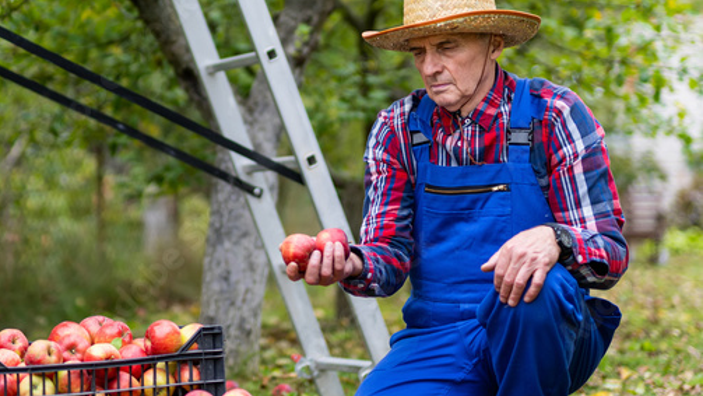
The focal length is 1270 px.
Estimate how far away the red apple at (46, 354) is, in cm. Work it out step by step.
Edges: (24, 354), (62, 351)
Physical size ≈ 10.8 cm
Apparent size = sqrt((62 - 24)^2 + (354 - 351)^2) = 38 px
Distance from the camera = focal length * physical size / apparent size = 1270 * 10.8 / 38 = 360.9 cm
